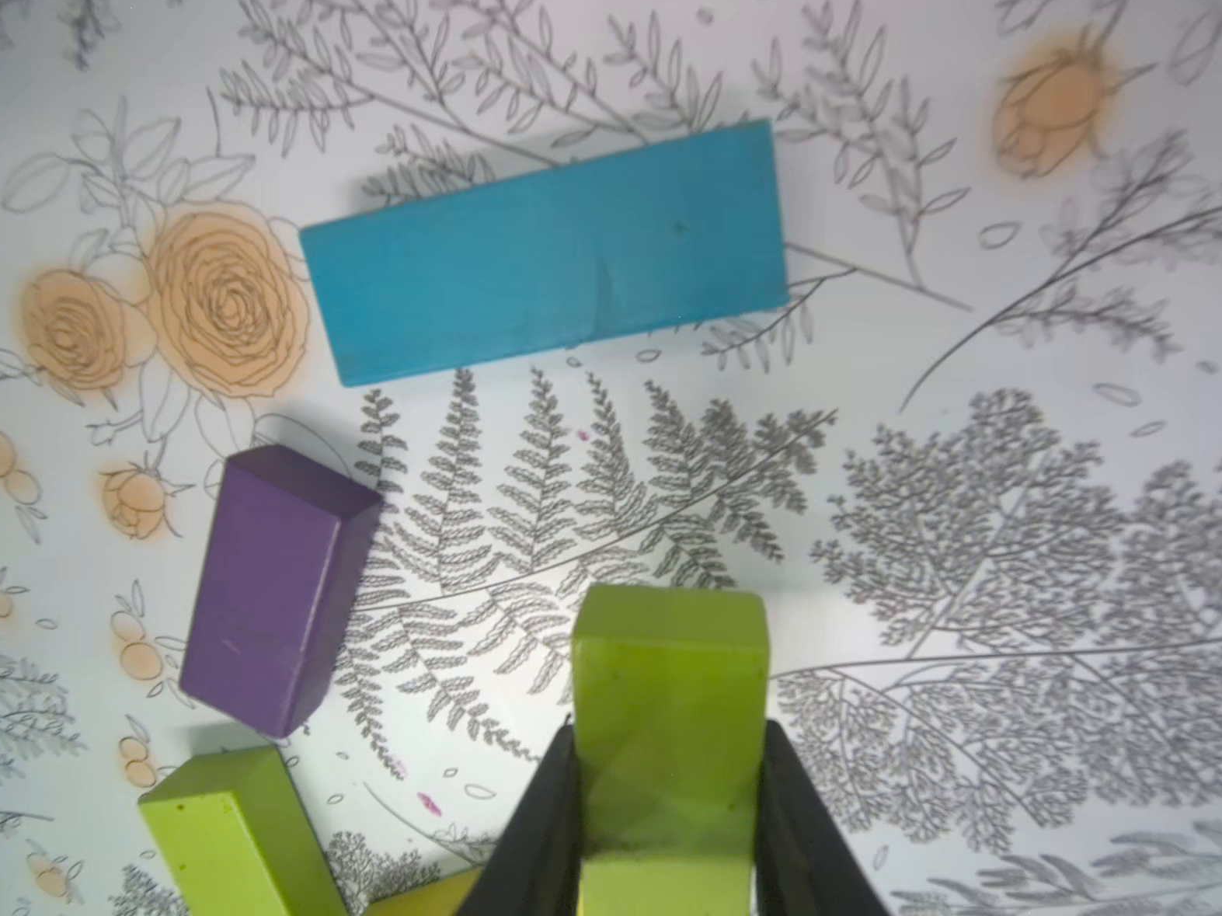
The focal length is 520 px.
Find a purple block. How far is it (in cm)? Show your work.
Pixel: (297, 519)
Endpoints: (235, 717), (311, 460)
Size in the image = sqrt((311 - 235)^2 + (717 - 460)^2) = 268 px
Physical size ≈ 6.3 cm
Depth = focal length * physical size / size in the image = 520 * 6.3 / 268 = 12.2 cm
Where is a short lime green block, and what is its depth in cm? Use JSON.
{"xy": [225, 816], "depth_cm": 13.5}
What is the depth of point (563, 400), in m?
0.116
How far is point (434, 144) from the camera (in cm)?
10.7
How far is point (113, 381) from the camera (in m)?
0.127
